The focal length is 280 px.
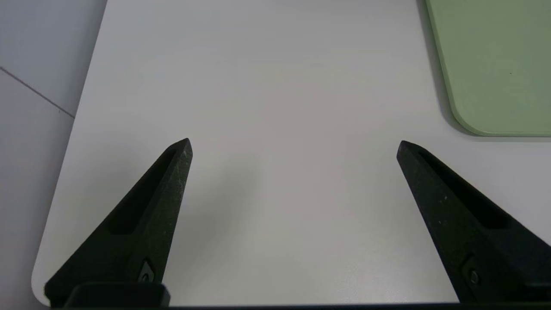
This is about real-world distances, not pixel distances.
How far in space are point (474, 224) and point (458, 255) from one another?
0.014 metres

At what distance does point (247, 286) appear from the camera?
0.252 meters

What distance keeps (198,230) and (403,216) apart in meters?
0.201

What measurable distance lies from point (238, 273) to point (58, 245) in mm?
175

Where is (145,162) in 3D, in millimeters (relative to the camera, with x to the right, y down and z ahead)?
(-136, 6, 291)

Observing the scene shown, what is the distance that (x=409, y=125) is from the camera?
306 millimetres

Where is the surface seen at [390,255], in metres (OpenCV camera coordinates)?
(0.109, 0.093, 0.261)

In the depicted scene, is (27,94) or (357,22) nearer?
(27,94)

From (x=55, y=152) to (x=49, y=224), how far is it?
77 millimetres

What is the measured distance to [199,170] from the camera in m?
0.288

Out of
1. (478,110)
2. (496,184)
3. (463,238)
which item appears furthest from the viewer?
(478,110)

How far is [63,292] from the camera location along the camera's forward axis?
61mm

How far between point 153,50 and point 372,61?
26.9cm

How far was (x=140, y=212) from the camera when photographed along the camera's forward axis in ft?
0.267

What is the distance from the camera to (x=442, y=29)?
0.348 metres

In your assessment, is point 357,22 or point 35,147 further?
point 357,22

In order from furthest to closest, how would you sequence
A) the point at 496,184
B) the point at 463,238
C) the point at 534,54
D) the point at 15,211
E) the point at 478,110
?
the point at 534,54, the point at 478,110, the point at 496,184, the point at 15,211, the point at 463,238

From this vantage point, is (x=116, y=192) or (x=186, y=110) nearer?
(x=116, y=192)

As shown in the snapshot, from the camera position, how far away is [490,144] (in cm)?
29.9

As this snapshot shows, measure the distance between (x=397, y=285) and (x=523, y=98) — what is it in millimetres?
261

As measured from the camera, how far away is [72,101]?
12.61 inches

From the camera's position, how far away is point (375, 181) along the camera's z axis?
0.934ft

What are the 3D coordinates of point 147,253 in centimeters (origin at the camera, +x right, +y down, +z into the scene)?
(-3.5, 2.7, 7.7)
